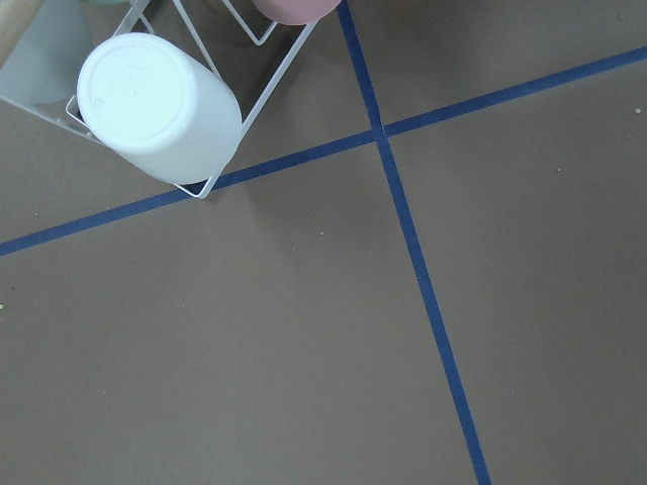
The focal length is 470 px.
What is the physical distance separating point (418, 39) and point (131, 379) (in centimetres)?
36.1

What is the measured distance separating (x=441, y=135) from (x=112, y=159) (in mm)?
269

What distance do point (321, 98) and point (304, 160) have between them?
52mm

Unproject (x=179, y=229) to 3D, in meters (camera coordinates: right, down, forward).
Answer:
(-0.118, -0.013, 0.386)

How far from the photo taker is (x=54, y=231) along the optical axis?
1.282 feet

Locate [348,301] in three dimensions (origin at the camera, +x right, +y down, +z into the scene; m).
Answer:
(0.020, 0.046, 0.380)

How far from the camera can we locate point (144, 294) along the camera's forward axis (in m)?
0.387

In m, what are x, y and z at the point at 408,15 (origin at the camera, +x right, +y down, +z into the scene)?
(0.068, -0.184, 0.376)

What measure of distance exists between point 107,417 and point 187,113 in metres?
0.288

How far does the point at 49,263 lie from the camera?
1.283ft

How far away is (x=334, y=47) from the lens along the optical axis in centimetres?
37.9

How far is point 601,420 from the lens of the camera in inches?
14.59

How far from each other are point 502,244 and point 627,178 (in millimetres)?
109

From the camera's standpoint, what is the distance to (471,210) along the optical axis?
37.5 centimetres

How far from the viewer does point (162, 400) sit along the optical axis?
1.270ft

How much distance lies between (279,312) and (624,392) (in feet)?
0.920

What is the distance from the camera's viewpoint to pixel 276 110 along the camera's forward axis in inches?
15.02

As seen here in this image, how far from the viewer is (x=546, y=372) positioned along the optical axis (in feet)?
1.222
